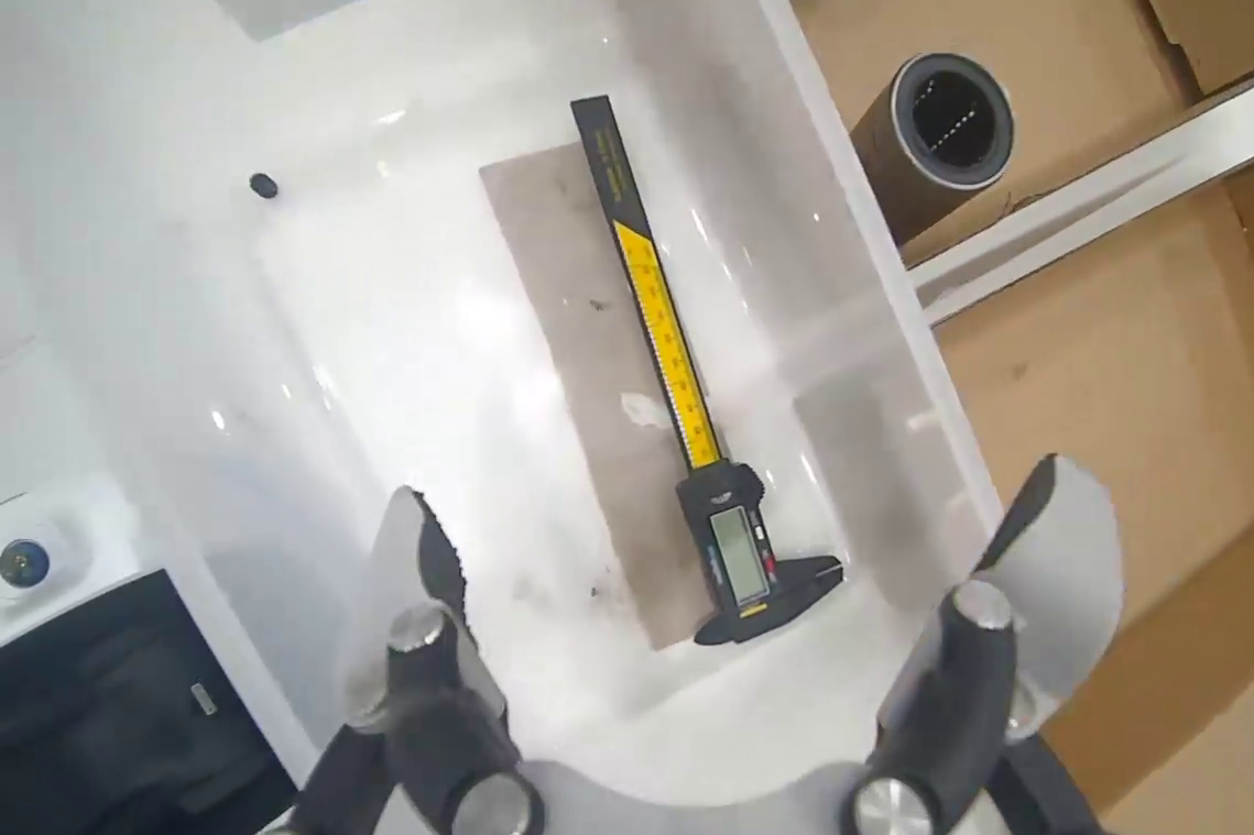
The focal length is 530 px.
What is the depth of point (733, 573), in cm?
21.9
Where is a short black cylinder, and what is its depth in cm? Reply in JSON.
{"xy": [931, 153], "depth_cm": 17.0}
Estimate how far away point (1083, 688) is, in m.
0.266
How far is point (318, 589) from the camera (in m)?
0.194
